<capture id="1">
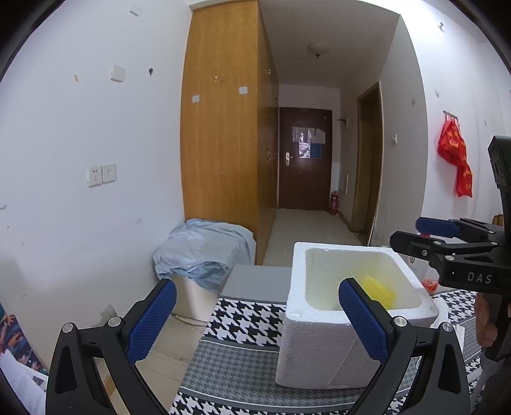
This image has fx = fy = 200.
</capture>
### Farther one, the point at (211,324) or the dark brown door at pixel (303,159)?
My answer is the dark brown door at pixel (303,159).

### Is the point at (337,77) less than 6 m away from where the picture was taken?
Yes.

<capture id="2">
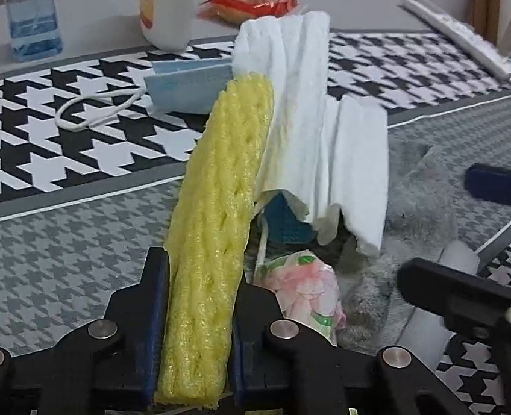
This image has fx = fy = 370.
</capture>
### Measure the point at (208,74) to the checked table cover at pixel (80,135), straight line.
Roughly 0.08 m.

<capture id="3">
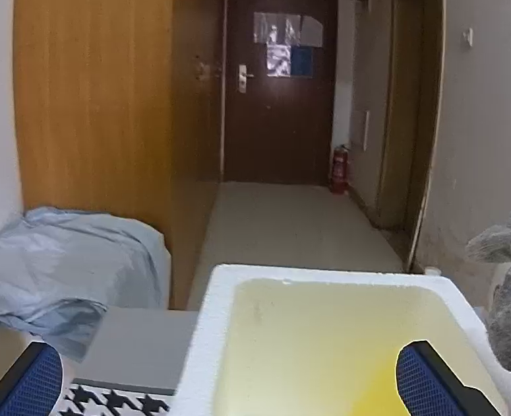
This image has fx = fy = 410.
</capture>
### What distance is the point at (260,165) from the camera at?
About 3.89 m from the camera.

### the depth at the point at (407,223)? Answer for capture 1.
It's roughly 1.28 m from the lens.

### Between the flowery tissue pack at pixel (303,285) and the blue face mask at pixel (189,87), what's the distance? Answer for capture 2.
Roughly 0.13 m.

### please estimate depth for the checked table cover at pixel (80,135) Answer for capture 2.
Its depth is about 0.19 m.

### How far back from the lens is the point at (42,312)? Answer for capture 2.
Estimated at 0.13 m.

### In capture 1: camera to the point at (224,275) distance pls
Depth: 1.06 m.

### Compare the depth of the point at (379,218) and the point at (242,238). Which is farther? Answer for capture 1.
That's the point at (379,218).

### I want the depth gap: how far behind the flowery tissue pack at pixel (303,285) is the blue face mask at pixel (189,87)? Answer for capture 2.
Something like 0.08 m.

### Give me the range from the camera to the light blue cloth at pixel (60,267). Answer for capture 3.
About 1.06 m from the camera.

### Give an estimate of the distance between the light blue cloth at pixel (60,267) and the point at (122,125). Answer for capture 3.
That's roughly 0.51 m.

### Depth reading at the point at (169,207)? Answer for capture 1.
1.27 m from the camera.

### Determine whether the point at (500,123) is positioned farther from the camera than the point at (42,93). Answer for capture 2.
Yes.

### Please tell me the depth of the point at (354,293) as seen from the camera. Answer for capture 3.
The point at (354,293) sits about 0.28 m away.

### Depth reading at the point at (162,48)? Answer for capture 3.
Somewhere near 1.20 m.

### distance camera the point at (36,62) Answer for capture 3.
That's 1.20 m.

